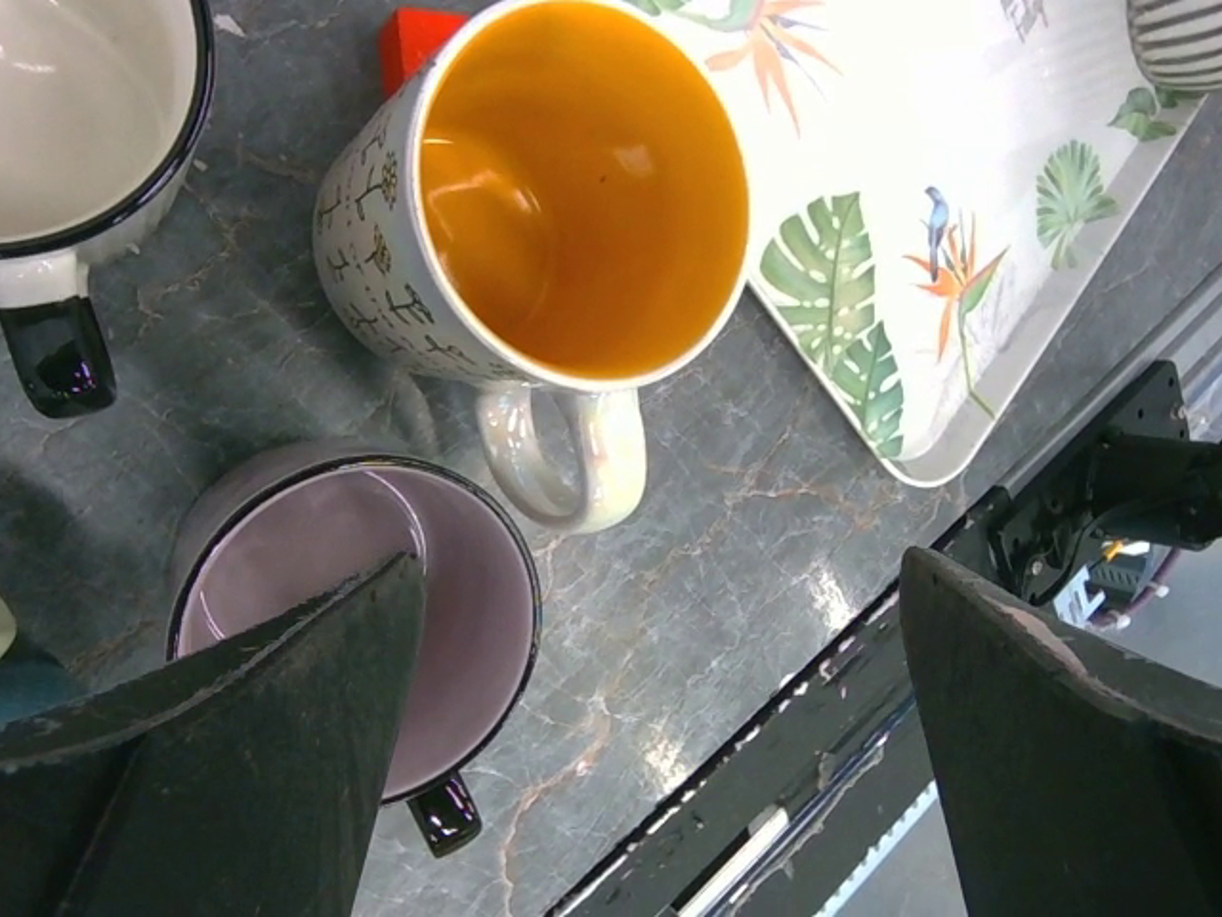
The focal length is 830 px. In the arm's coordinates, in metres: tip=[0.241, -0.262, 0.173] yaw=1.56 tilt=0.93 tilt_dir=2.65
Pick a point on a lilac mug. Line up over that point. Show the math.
Lilac mug: at (331, 505)
Going straight down, the gripper lands at: (503, 510)
Gap right in the picture ≈ -0.028 m
Gap up in the picture ≈ -0.006 m
Picture right, in the arm's axes = (cos(yaw), sin(yaw)) = (cos(1.56), sin(1.56)) = (0.011, 1.000)
Picture up, in the arm's axes = (-sin(yaw), cos(yaw)) = (-1.000, 0.011)
Move = gap right × picture right + gap up × picture up = -0.028 × (0.011, 1.000) + (-0.006) × (-1.000, 0.011) = (0.006, -0.028) m
Target = tip + move = (0.241, -0.262) + (0.006, -0.028) = (0.247, -0.290) m
Length of the move = √(0.006² + (-0.028)²) = 0.029 m
Lined up to begin with (within 0.02 m)? 0.029 ≥ 0.02, so no
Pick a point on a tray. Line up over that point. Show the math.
Tray: at (961, 132)
Going straight down, the gripper lands at: (503, 510)
Gap right in the picture ≈ 0.267 m
Gap up in the picture ≈ 0.155 m
Picture right, in the arm's axes = (cos(yaw), sin(yaw)) = (cos(1.56), sin(1.56)) = (0.011, 1.000)
Picture up, in the arm's axes = (-sin(yaw), cos(yaw)) = (-1.000, 0.011)
Move = gap right × picture right + gap up × picture up = 0.267 × (0.011, 1.000) + 0.155 × (-1.000, 0.011) = (-0.152, 0.269) m
Target = tip + move = (0.241, -0.262) + (-0.152, 0.269) = (0.089, 0.007) m
Length of the move = √((-0.152)² + 0.269²) = 0.309 m
Lined up to begin with (within 0.02 m)? 0.309 ≥ 0.02, so no
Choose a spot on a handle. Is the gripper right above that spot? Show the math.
Handle: at (443, 810)
Going straight down, the gripper lands at: (503, 510)
Gap right in the picture ≈ -0.015 m
Gap up in the picture ≈ -0.083 m
Picture right, in the arm's axes = (cos(yaw), sin(yaw)) = (cos(1.56), sin(1.56)) = (0.011, 1.000)
Picture up, in the arm's axes = (-sin(yaw), cos(yaw)) = (-1.000, 0.011)
Move = gap right × picture right + gap up × picture up = -0.015 × (0.011, 1.000) + (-0.083) × (-1.000, 0.011) = (0.083, -0.016) m
Target = tip + move = (0.241, -0.262) + (0.083, -0.016) = (0.324, -0.278) m
Length of the move = √(0.083² + (-0.016)²) = 0.085 m
Lined up (within 0.02 m)? 0.085 ≥ 0.02, so no
